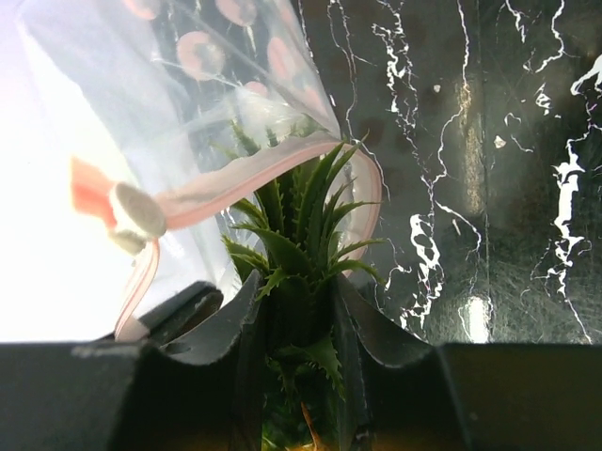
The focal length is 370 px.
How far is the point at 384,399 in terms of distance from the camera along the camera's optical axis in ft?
0.18

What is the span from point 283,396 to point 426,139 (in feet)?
0.60

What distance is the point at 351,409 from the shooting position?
78 mm

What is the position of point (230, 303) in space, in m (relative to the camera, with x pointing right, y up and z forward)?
(-0.021, -0.021, 0.106)

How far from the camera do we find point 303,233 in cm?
12.0

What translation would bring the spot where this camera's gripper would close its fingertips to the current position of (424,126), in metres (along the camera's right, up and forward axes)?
(0.078, 0.085, 0.085)

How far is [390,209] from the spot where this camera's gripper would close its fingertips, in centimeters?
16.3

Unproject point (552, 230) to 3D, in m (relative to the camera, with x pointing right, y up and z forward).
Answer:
(0.130, -0.001, 0.192)

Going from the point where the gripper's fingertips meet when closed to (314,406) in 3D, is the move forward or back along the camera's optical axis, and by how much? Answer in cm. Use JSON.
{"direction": "back", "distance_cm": 2.7}

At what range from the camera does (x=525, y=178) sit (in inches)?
7.59

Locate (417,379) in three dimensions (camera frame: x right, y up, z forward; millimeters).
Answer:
(13, -18, 43)

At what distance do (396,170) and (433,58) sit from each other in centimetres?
8.2

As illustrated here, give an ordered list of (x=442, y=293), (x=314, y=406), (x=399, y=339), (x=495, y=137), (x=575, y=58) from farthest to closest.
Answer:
(x=442, y=293), (x=495, y=137), (x=575, y=58), (x=314, y=406), (x=399, y=339)

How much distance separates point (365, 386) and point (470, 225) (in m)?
0.20

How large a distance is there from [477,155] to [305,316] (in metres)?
0.15

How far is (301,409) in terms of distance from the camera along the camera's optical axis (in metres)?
0.12

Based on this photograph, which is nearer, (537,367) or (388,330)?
(537,367)

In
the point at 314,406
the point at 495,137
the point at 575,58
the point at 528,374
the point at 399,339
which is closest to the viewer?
the point at 528,374

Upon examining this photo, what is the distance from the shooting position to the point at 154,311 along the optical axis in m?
0.17

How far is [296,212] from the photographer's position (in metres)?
0.12

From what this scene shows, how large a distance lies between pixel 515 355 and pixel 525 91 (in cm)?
18.6

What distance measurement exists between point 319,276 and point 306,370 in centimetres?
3.2

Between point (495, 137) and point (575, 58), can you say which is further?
point (495, 137)

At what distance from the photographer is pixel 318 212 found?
0.12 m

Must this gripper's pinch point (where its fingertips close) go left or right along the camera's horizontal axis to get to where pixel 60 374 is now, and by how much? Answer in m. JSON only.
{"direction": "left", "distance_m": 0.020}

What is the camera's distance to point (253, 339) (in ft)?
0.28

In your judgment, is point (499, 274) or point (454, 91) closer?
point (454, 91)
